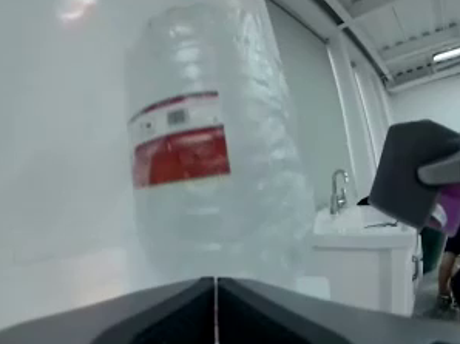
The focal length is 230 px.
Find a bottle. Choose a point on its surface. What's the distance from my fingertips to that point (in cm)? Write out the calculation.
Where the fingertips would meet: at (235, 271), depth ~ 11.0 cm
Bottle: at (224, 202), depth ~ 25.1 cm
Ahead = object depth - fingertip depth = 25.1 - 11.0 = 14.1 cm
Right of the fingertips ~ -0.2 cm
Down from the fingertips ~ -1.1 cm
Straight-line distance = sqrt(ahead**2 + right**2 + down**2) = sqrt(14.1**2 + (-0.2)**2 + (-1.1)**2) = 14.1 cm
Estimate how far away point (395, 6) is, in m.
2.188
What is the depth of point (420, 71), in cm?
379.0
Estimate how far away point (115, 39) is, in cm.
60.7
